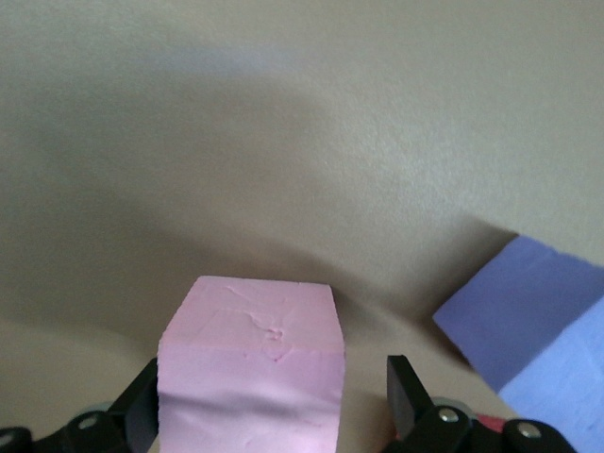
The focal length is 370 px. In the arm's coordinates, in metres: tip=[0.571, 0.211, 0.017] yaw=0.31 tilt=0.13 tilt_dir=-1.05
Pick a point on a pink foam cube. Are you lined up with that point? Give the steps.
Pink foam cube: at (250, 364)
Going straight down, the gripper lands at: (280, 360)
Error right in the picture ≈ -0.008 m
Error up in the picture ≈ 0.025 m
Picture right, in the arm's axes = (cos(yaw), sin(yaw)) = (cos(0.31), sin(0.31)) = (0.952, 0.305)
Picture up, in the arm's axes = (-sin(yaw), cos(yaw)) = (-0.305, 0.952)
Move = error right × picture right + error up × picture up = -0.008 × (0.952, 0.305) + 0.025 × (-0.305, 0.952) = (-0.015, 0.021) m
New position = tip + move = (0.571, 0.211) + (-0.015, 0.021) = (0.556, 0.232) m
Length of the move = √((-0.015)² + 0.021²) = 0.026 m
Lined up (within 0.02 m)? 0.026 ≥ 0.02, so no
